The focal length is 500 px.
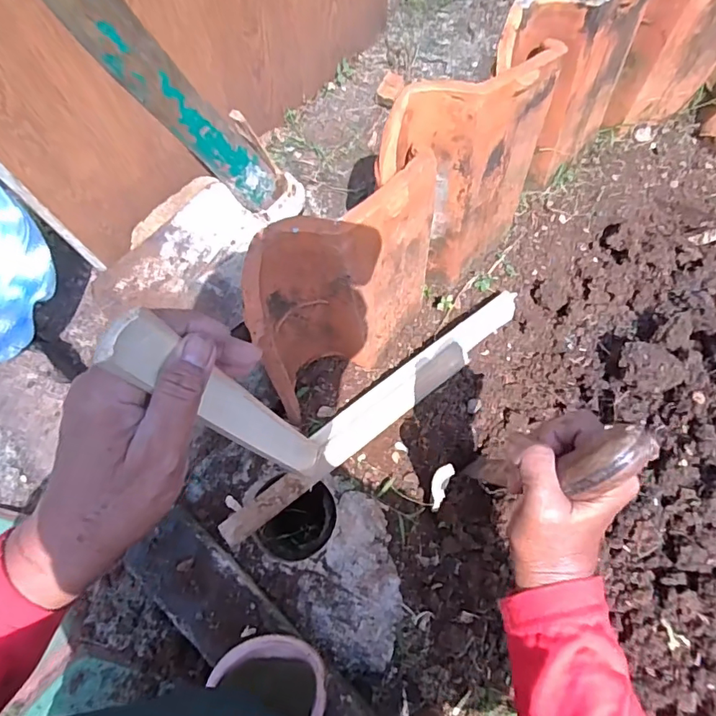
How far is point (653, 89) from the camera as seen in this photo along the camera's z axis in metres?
0.664

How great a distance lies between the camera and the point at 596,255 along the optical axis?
0.680 metres

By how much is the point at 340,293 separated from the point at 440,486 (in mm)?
199

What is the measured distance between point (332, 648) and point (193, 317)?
0.392 meters

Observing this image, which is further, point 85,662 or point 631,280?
point 631,280

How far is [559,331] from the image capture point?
0.631m

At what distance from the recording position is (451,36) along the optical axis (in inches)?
32.51

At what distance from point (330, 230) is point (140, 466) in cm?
24.3

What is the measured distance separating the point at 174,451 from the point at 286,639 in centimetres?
28.7

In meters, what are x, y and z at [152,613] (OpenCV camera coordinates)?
(-0.216, 0.268, 0.521)

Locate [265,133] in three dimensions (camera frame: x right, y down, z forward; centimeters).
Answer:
(-14.0, -34.0, 75.1)

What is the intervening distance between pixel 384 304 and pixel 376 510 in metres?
0.220

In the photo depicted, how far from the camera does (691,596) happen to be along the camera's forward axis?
468 mm

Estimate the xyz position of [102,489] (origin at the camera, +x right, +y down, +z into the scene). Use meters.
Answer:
(-0.118, 0.061, 0.229)

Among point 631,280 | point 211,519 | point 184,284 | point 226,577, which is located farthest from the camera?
point 631,280

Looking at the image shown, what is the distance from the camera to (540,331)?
63.3cm

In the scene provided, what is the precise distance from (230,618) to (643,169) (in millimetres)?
773

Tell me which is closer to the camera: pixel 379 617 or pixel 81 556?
pixel 81 556

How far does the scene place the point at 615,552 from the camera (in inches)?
19.88

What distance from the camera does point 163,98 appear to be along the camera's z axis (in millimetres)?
358

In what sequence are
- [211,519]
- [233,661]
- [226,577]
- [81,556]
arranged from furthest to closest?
[211,519]
[226,577]
[233,661]
[81,556]

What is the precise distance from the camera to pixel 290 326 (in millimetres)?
498
